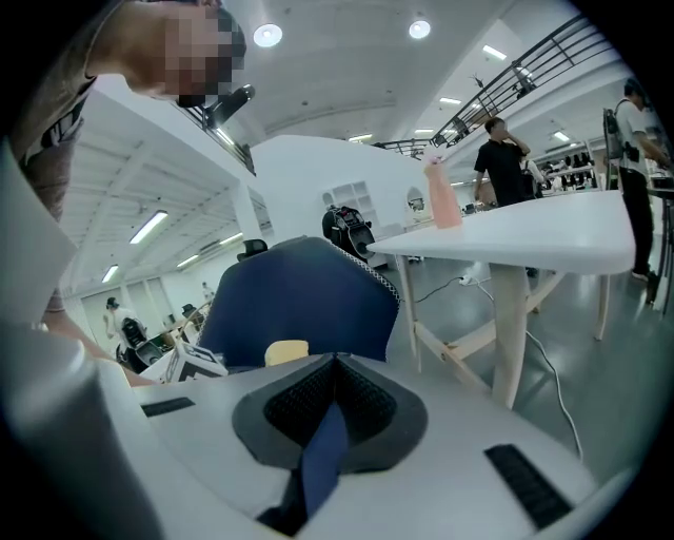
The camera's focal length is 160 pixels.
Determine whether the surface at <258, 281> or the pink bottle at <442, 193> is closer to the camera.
the pink bottle at <442, 193>
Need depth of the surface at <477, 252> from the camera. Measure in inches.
4.1 in
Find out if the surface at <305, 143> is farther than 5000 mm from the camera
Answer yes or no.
no
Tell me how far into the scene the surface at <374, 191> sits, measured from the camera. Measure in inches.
120.6 in
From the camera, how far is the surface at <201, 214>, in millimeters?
2593 mm
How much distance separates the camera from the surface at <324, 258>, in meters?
0.366 m
